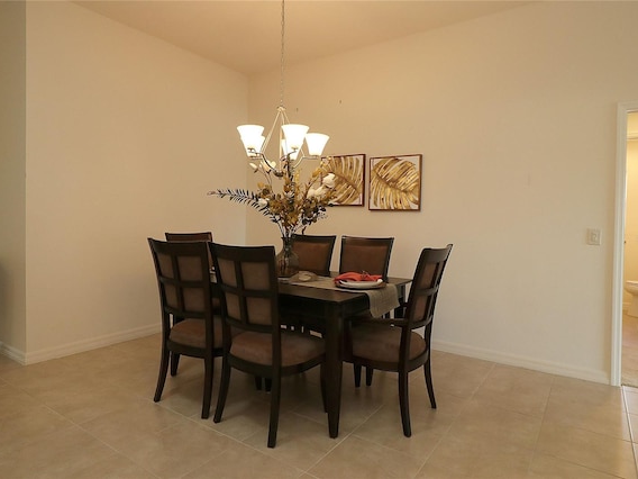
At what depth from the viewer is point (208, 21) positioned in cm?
359

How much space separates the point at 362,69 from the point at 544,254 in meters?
2.43

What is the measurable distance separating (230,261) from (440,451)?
1437 mm

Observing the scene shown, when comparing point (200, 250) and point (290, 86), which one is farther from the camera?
point (290, 86)

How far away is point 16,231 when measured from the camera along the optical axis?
3188 mm

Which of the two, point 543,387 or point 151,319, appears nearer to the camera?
point 543,387

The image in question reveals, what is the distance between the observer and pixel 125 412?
2.40 meters

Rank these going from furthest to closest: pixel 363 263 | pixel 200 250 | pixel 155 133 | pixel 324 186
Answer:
1. pixel 155 133
2. pixel 363 263
3. pixel 324 186
4. pixel 200 250

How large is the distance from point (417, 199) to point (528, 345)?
1524 mm

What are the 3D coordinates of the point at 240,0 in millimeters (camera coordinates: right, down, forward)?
(-621, -1898, 3196)

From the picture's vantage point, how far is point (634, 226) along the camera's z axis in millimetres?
4453

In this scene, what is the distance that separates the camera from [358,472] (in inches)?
72.6

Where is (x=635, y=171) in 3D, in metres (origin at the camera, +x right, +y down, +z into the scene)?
(3.53, -0.76, 4.51)

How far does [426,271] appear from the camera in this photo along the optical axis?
86.8 inches

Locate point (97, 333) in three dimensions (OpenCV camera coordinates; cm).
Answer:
(-199, 84, 360)

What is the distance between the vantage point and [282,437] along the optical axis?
2138mm

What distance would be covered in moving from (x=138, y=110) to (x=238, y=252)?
2.58 meters

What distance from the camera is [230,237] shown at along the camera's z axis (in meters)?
4.83

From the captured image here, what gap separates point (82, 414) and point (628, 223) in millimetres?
5432

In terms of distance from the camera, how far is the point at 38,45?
3129 mm

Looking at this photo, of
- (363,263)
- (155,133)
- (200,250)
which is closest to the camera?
(200,250)

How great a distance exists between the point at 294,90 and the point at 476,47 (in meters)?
1.97

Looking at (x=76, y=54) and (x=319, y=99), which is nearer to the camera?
(x=76, y=54)
